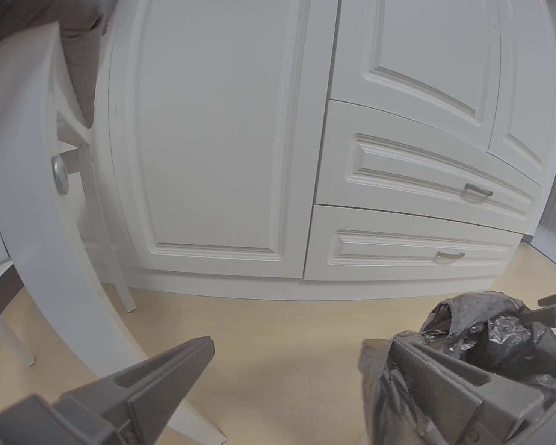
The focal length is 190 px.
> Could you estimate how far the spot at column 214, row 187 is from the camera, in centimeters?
34.6
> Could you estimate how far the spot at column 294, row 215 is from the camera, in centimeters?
36.5
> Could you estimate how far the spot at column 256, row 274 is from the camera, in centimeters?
42.3
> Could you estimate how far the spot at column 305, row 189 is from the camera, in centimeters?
34.4
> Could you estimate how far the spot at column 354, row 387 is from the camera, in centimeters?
26.3
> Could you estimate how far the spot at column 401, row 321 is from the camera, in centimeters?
39.7
